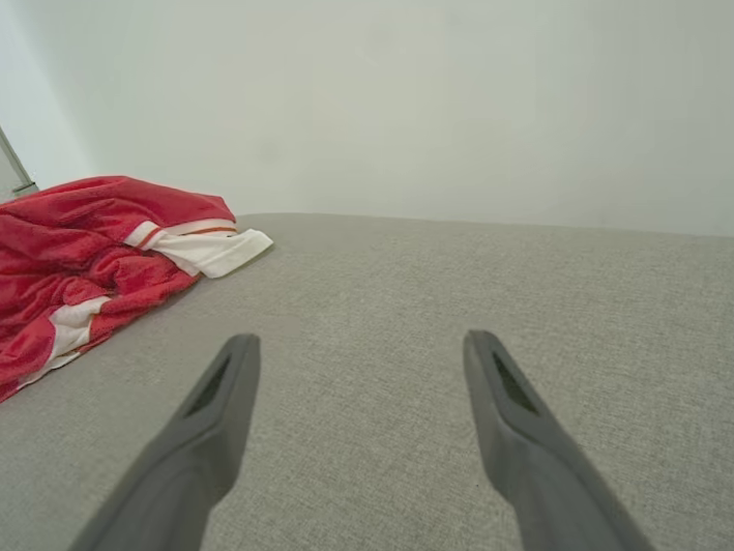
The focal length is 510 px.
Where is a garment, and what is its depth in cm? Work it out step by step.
Position in the image: (58, 274)
Opposite edges: (39, 191), (118, 330)
Apparent size = sqrt((118 - 39)^2 + (330 - 191)^2) = 160 px
Physical size: about 11.4 cm
Distance from the camera = focal length * physical size / apparent size = 510 * 11.4 / 160 = 36.3 cm
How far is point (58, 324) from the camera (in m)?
0.37
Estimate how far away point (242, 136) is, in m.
0.77
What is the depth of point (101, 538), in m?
0.06
